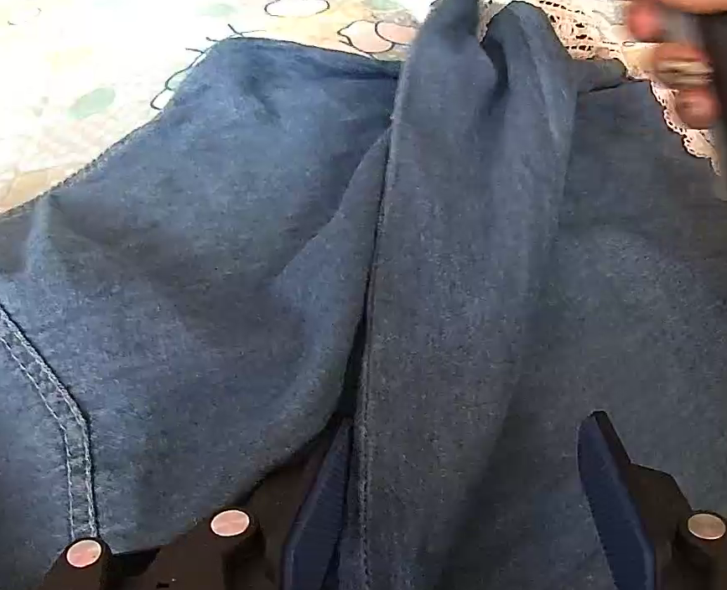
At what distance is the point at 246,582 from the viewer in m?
0.07

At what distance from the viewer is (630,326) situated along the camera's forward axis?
0.482ft

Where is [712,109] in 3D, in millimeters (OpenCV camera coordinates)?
(107, -61, 128)

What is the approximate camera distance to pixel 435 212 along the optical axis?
0.15 m

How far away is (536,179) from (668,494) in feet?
0.38

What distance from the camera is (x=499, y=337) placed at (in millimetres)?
136

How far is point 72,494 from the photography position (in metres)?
0.10

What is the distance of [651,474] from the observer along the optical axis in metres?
0.08

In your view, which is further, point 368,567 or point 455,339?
point 455,339

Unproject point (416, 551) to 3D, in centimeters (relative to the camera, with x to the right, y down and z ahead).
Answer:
(1.0, 5.7, 10.6)

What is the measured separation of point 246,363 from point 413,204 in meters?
0.07

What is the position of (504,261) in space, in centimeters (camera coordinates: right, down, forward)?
(4.1, -1.0, 14.7)

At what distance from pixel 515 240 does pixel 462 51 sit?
9.2 cm

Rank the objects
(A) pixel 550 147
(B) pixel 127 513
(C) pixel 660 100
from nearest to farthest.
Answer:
(B) pixel 127 513 < (A) pixel 550 147 < (C) pixel 660 100

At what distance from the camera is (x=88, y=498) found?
0.10 meters

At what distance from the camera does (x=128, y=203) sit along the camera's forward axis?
0.15 metres

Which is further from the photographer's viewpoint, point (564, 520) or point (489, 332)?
point (489, 332)

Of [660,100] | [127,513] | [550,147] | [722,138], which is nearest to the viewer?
[127,513]

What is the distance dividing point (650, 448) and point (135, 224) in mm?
164

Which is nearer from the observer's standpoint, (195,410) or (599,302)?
(195,410)

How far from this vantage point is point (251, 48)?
0.614ft

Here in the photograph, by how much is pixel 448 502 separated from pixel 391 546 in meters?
0.02

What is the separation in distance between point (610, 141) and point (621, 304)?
0.09 metres
